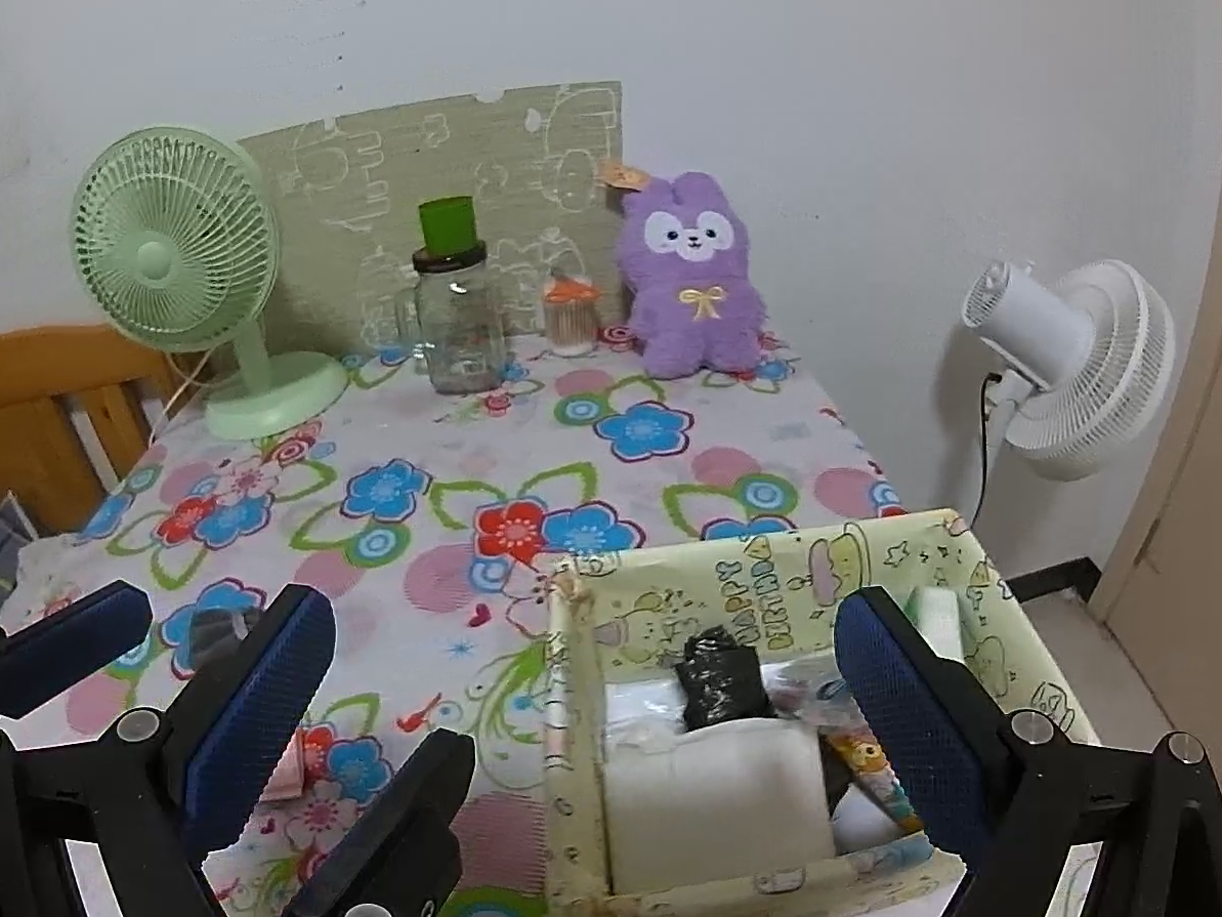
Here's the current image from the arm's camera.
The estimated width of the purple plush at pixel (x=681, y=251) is 11.8 centimeters.
